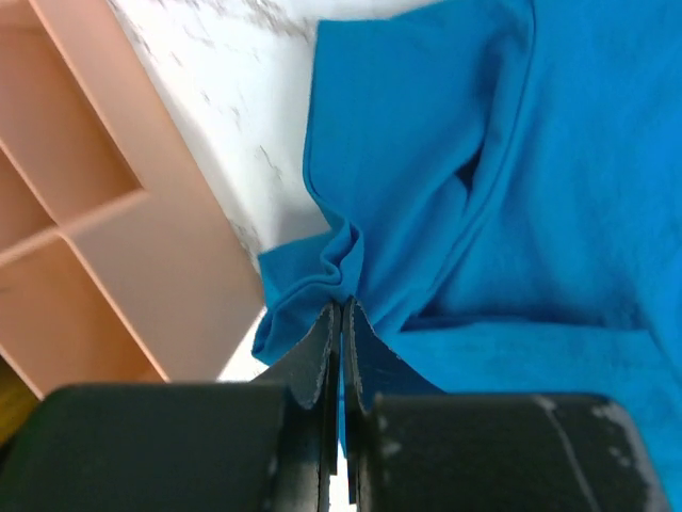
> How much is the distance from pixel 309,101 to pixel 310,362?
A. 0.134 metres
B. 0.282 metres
A
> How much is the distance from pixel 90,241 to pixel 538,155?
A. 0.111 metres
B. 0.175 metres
B
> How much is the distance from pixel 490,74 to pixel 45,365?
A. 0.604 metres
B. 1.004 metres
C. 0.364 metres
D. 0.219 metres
D
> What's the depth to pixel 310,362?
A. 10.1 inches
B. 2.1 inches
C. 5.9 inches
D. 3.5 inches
D
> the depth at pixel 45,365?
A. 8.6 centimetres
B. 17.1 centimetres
B
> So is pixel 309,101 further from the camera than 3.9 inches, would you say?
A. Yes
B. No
A
